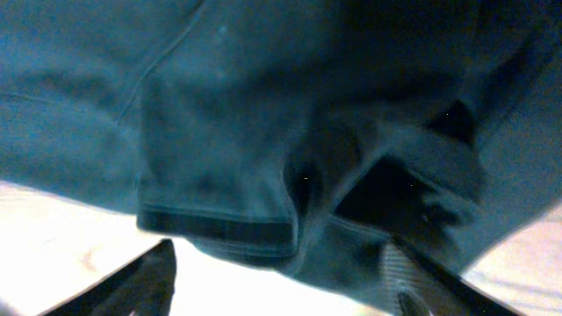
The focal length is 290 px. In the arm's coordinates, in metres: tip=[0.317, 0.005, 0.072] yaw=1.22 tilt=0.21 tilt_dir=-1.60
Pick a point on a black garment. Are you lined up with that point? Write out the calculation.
Black garment: at (299, 128)
Going straight down, the gripper lands at: (305, 157)
Error right in the picture ≈ -0.003 m
Error up in the picture ≈ 0.021 m
Picture right, in the arm's axes = (cos(yaw), sin(yaw)) = (cos(1.22), sin(1.22)) = (0.344, 0.939)
Picture up, in the arm's axes = (-sin(yaw), cos(yaw)) = (-0.939, 0.344)
Move = error right · picture right + error up · picture up = -0.003 · (0.344, 0.939) + 0.021 · (-0.939, 0.344) = (-0.021, 0.004) m
New position = tip + move = (0.317, 0.005) + (-0.021, 0.004) = (0.296, 0.009) m
Length of the move = √((-0.021)² + 0.004²) = 0.021 m
Lined up (within 0.02 m)? 0.021 ≥ 0.02, so no
